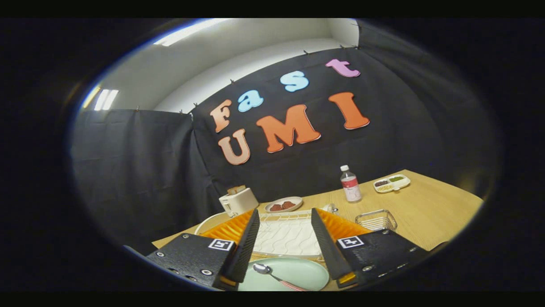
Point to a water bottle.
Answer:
(350,184)

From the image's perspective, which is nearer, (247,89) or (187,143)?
(247,89)

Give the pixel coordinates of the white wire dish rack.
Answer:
(286,237)

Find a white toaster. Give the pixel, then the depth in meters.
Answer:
(238, 201), 0.688 meters

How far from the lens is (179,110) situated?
138.0 centimetres

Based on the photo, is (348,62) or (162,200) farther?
(162,200)

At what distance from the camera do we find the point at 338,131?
0.700m

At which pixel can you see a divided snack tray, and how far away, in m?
(392, 183), 0.462 m

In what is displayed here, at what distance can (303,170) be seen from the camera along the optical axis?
787mm

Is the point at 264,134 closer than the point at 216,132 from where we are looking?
Yes

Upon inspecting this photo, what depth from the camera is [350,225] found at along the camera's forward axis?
88 mm

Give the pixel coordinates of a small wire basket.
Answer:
(376, 220)

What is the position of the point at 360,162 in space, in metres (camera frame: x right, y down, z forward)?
(0.459, 0.050, 0.661)

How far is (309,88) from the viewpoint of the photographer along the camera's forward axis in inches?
29.47

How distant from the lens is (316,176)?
2.493 ft

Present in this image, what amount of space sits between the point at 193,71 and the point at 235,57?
576mm

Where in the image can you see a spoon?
(269, 272)

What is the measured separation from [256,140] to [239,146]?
5.59 inches

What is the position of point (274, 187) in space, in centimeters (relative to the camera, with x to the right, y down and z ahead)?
(1.2, 23.4, 86.4)

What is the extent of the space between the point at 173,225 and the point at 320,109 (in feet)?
4.382

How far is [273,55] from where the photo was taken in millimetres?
976

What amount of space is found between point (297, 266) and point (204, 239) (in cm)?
29.4

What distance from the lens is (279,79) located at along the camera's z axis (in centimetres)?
82.1
